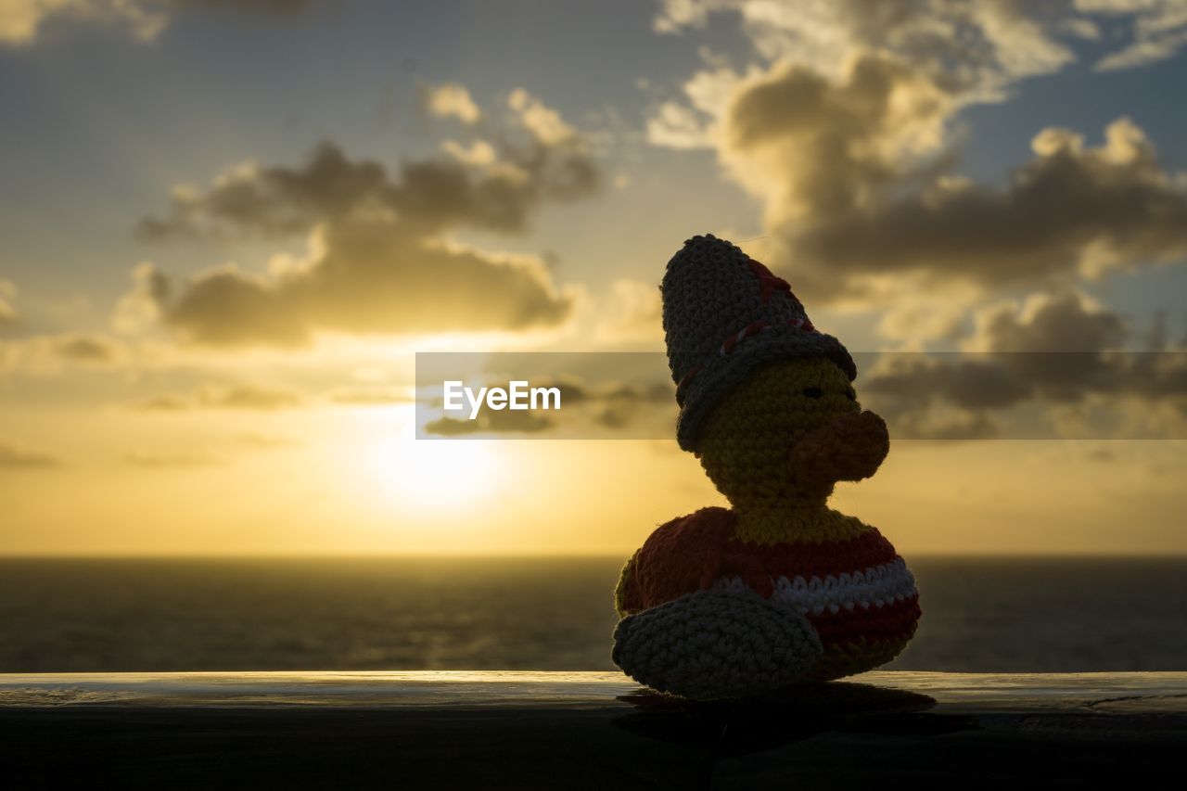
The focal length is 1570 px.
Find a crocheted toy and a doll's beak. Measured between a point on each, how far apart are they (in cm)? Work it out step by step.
Crocheted toy: pixel (776, 491), depth ≈ 50.6 cm
Doll's beak: pixel (842, 451), depth ≈ 49.1 cm
Difference in the image plane ≈ 2.3 cm
Depth difference = 50.6 - 49.1 = 1.5 cm
Distance = sqrt(difference in the image plane^2 + depth difference^2) = sqrt(2.3^2 + 1.5^2) = 2.7 cm
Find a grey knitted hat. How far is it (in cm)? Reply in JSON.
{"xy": [729, 326], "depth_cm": 51.3}
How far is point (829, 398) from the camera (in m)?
0.515
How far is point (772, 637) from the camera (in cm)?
45.4
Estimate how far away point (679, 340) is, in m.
0.524
